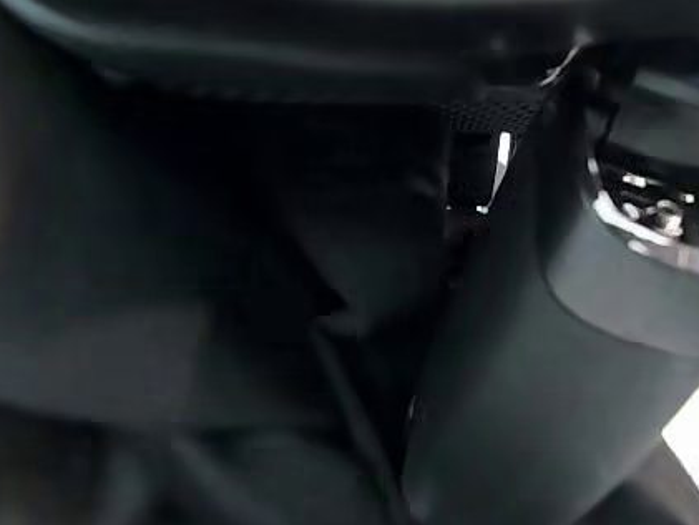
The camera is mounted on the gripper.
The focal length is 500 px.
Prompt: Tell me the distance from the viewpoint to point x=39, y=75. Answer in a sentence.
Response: Point x=39, y=75 has a depth from the camera of 0.074 meters.

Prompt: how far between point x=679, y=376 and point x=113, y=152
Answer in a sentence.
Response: The actual distance between point x=679, y=376 and point x=113, y=152 is close to 0.084 meters.

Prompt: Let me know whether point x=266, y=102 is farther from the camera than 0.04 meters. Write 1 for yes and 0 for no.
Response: 1

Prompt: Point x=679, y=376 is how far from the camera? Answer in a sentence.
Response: Point x=679, y=376 sits 0.056 meters from the camera.

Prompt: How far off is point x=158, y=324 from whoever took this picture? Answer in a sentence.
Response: Point x=158, y=324 sits 0.087 meters from the camera.

